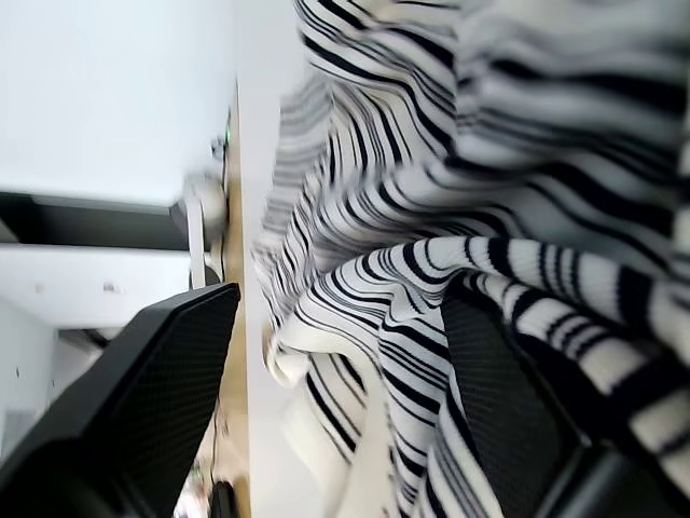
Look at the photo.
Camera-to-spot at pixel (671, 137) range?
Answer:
Around 0.072 metres
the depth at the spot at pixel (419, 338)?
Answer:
Around 0.109 metres
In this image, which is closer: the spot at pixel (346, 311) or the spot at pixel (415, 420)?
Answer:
The spot at pixel (415, 420)
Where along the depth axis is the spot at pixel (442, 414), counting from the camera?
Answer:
Around 0.098 metres
